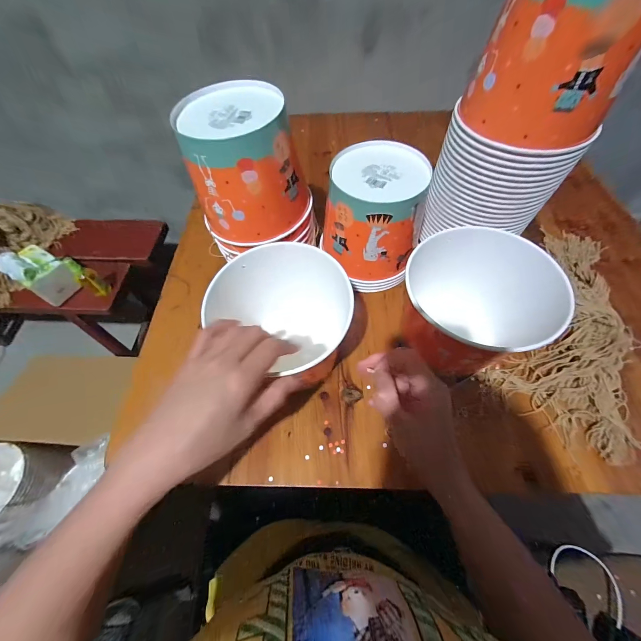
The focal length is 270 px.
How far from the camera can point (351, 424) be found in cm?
35.9

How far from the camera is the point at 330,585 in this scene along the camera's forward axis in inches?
9.02

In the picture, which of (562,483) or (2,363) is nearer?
(562,483)

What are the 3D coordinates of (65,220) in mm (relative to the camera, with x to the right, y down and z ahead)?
(-794, -313, 851)

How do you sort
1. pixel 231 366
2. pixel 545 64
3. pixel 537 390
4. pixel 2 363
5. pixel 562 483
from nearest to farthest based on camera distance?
pixel 231 366 < pixel 545 64 < pixel 562 483 < pixel 537 390 < pixel 2 363

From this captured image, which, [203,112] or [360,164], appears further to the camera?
[360,164]

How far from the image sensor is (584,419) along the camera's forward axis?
1.109 feet

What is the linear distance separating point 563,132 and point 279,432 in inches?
18.62

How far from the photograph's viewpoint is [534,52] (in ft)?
0.850

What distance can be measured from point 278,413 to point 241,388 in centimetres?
17.6

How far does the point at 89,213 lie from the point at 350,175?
1.191m

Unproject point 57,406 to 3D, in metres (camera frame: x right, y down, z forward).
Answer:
(-0.826, 0.270, 0.858)

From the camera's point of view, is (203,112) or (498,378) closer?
(203,112)

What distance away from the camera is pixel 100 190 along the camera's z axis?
1.001 m

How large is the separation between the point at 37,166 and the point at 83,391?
77.6 cm

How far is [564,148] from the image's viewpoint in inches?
12.17

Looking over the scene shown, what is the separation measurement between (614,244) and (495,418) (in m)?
0.397

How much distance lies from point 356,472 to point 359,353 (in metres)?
0.155

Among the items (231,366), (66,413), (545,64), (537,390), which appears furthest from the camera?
(66,413)

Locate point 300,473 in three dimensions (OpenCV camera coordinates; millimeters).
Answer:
(-25, 187, 333)

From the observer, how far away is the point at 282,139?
0.314 meters

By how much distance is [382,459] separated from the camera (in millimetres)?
336

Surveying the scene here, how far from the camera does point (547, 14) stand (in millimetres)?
242
